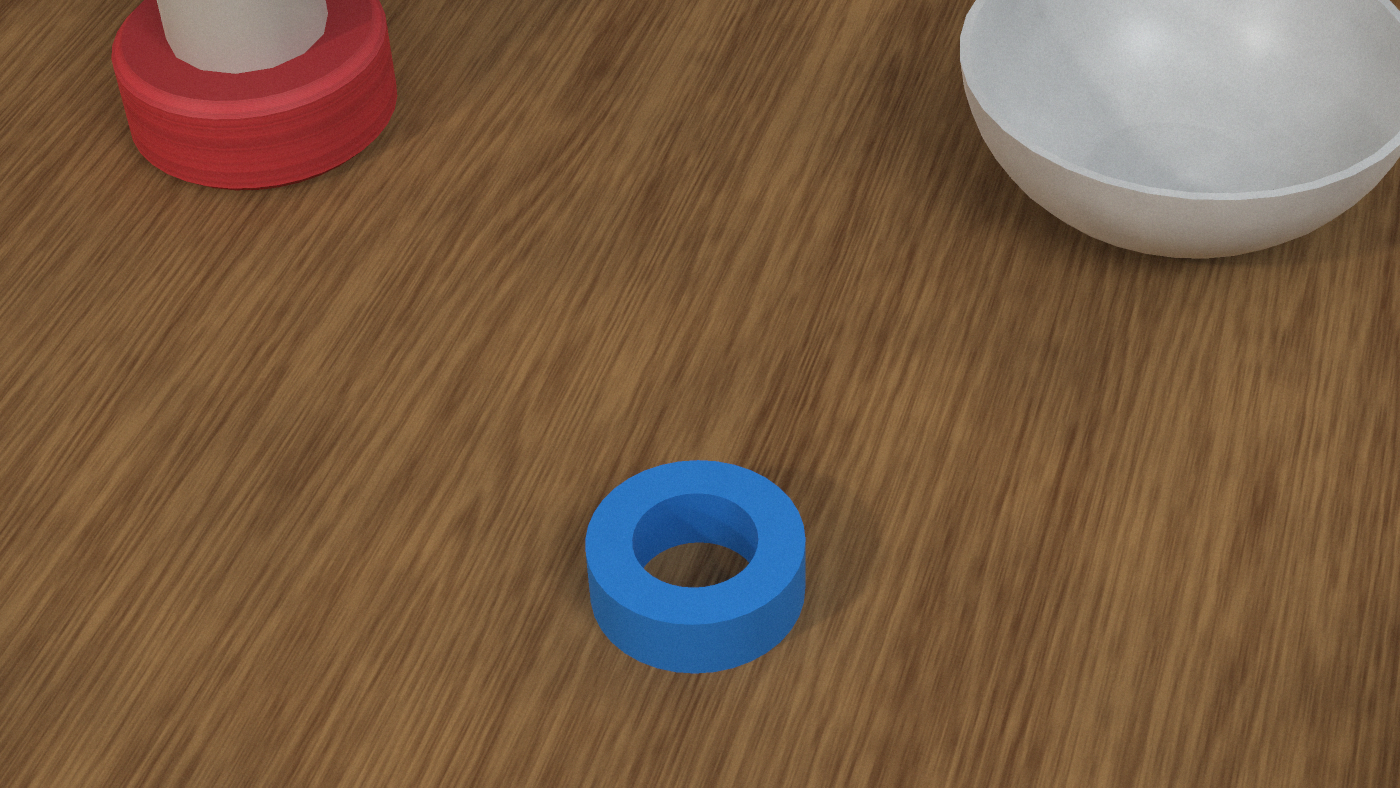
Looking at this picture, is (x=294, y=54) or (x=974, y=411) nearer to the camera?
(x=974, y=411)

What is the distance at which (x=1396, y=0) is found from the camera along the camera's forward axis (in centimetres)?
189.7

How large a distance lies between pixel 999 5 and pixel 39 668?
34.4cm

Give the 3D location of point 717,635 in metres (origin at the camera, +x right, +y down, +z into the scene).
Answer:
(0.004, 0.059, 0.534)

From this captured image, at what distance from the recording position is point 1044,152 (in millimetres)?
609

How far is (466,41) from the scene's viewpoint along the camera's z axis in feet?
2.436

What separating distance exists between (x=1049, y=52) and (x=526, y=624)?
0.266 metres

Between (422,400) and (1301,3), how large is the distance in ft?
0.991

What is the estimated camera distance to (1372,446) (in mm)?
592

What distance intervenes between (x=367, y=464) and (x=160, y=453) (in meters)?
0.059

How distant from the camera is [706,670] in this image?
54.3cm

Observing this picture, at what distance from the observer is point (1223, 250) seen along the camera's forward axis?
617mm

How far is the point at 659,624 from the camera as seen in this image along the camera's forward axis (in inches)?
20.96

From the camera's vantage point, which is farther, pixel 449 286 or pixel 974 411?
pixel 449 286

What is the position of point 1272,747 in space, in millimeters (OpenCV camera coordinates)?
(138, 85, 522)

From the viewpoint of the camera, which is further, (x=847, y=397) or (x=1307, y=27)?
(x=1307, y=27)

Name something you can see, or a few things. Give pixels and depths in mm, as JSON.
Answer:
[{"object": "bowl", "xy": [1188, 114], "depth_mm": 693}]

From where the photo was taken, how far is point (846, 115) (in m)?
0.706
